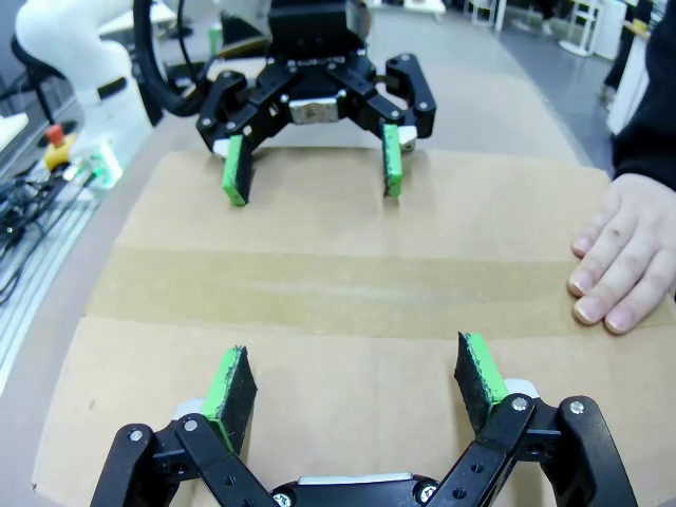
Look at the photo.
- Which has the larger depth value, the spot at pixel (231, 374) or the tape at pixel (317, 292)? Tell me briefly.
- That would be the tape at pixel (317, 292).
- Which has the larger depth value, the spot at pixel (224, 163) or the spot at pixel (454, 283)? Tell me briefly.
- That would be the spot at pixel (224, 163).
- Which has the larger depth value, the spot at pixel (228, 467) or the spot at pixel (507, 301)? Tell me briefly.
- That would be the spot at pixel (507, 301).
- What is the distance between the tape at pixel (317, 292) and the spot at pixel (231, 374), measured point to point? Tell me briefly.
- They're about 71 millimetres apart.
